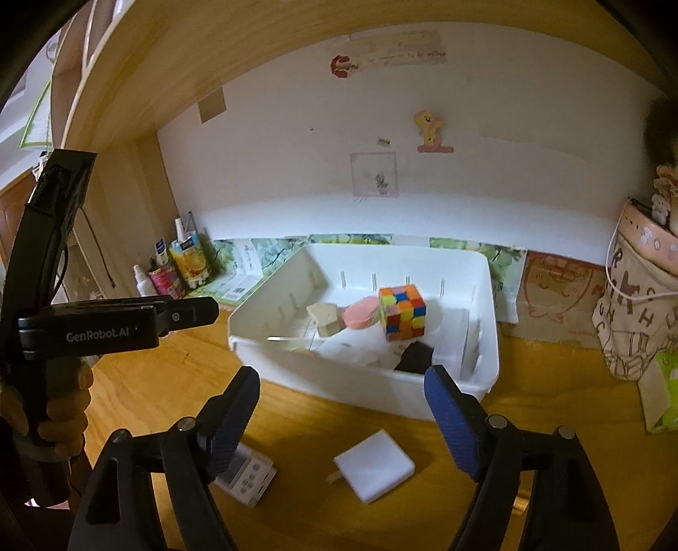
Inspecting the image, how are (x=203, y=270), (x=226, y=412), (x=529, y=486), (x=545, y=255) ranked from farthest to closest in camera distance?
1. (x=203, y=270)
2. (x=545, y=255)
3. (x=529, y=486)
4. (x=226, y=412)

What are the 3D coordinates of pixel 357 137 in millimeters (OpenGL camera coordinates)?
(20, 236, -329)

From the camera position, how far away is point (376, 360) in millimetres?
329

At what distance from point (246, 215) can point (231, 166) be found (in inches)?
4.41

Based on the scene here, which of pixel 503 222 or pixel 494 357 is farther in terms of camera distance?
pixel 503 222

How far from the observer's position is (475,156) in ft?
0.91

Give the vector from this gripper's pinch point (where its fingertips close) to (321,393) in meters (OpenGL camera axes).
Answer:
(-0.026, -0.071, -0.160)

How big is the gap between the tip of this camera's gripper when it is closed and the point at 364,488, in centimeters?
13.4

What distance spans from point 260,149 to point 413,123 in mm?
268

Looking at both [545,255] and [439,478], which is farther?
[545,255]

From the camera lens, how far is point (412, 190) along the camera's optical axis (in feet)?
1.14

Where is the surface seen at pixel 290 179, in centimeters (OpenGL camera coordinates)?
(-9.2, 20.8, -41.5)

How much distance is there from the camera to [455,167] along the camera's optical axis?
0.30 m

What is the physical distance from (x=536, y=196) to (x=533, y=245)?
0.07m

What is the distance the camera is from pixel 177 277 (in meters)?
0.56

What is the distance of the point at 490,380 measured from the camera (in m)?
0.19

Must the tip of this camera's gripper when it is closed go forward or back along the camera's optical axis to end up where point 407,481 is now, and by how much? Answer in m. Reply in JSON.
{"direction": "forward", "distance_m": 0.071}

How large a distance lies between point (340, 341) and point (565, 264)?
0.37m

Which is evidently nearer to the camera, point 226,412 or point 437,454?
point 226,412

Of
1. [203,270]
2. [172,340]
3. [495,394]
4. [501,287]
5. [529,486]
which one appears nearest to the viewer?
[529,486]

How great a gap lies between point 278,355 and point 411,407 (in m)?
0.15

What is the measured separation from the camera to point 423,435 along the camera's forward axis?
239 mm

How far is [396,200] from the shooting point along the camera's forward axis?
366 millimetres

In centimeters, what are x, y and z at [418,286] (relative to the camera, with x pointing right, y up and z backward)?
(12.3, 2.2, -42.1)

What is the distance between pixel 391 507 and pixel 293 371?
0.581ft

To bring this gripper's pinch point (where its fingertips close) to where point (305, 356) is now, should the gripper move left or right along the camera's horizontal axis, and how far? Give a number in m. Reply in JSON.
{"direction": "left", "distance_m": 0.037}

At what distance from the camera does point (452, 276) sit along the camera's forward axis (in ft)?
1.26
